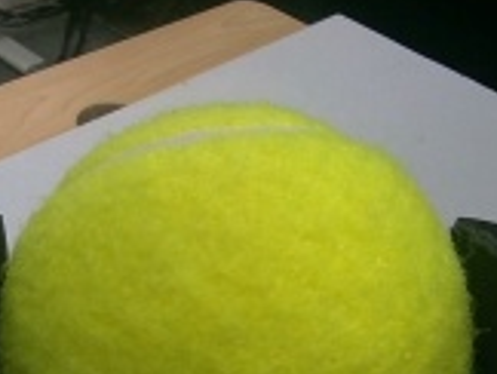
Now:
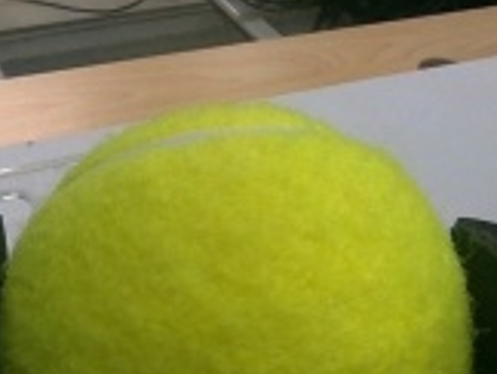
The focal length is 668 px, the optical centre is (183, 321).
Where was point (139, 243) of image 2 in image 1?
moved
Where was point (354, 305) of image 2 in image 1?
moved
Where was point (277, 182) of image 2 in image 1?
moved
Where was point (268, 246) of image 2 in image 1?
moved
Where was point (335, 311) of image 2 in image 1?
moved
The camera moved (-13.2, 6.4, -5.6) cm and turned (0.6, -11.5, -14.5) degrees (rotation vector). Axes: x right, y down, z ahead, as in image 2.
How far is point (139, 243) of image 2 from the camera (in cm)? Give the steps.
In image 1: it moved, so can't triangulate
Depth by eye ≈ 8.3 cm
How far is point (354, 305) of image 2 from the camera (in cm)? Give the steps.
In image 1: it moved, so can't triangulate
Depth by eye ≈ 8.1 cm
